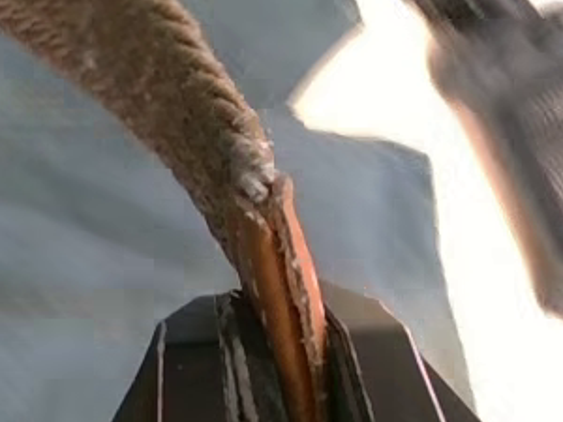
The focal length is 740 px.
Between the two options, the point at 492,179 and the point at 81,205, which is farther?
the point at 492,179

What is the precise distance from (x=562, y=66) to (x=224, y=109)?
463 mm

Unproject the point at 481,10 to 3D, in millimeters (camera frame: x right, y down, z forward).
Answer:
(135, -136, 530)

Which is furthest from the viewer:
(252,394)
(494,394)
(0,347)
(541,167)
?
(541,167)

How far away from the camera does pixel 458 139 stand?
1.632ft

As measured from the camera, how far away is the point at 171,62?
76 millimetres

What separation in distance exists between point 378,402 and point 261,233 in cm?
1.9

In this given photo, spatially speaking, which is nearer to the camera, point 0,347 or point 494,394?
point 0,347

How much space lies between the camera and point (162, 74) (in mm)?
76

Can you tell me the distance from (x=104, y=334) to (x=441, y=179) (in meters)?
0.273

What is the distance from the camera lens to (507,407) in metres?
0.410

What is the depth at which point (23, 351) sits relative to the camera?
0.711ft

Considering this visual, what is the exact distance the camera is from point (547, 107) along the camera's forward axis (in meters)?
0.500

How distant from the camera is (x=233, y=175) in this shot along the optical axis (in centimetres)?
7.2

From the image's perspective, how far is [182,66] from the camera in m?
0.076

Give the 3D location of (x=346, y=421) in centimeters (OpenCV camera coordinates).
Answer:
(0.6, 2.0, 6.8)

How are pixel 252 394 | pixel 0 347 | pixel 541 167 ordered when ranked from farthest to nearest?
1. pixel 541 167
2. pixel 0 347
3. pixel 252 394

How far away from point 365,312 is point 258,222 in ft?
0.049

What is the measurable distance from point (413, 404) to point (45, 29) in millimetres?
57

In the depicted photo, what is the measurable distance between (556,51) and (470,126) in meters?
0.068

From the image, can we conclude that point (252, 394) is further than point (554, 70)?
No

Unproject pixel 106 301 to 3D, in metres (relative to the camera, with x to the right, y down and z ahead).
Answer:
(-0.059, 0.030, 0.244)

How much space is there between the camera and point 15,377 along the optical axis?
0.212m
